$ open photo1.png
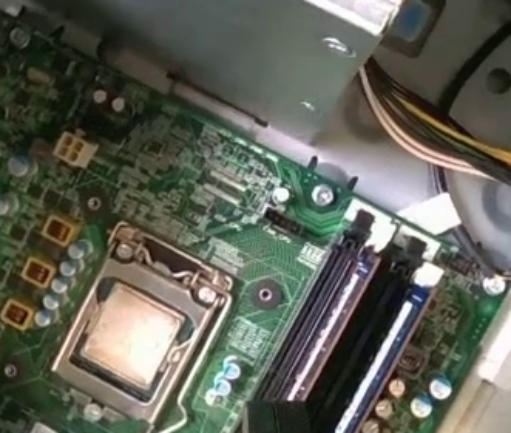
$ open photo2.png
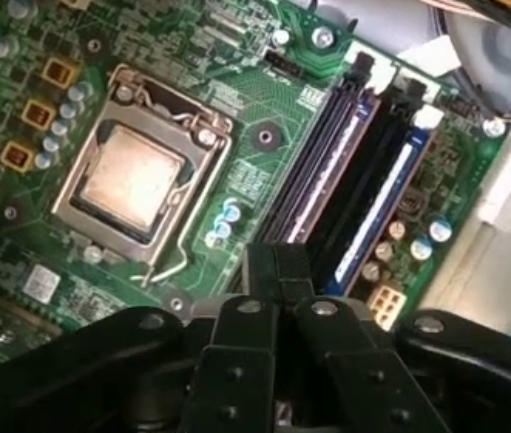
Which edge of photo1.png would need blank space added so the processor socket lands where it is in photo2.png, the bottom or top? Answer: Bottom
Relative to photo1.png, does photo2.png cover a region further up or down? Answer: Down
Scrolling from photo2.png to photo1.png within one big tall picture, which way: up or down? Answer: Up
